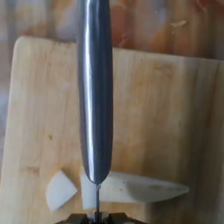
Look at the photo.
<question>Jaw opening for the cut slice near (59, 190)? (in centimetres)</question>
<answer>3.1 centimetres.</answer>
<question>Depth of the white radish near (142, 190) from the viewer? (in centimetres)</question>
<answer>31.4 centimetres.</answer>
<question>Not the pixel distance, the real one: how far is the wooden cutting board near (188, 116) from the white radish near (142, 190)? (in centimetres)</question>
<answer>8.5 centimetres.</answer>
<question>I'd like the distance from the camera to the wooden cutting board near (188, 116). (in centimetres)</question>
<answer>31.9 centimetres.</answer>
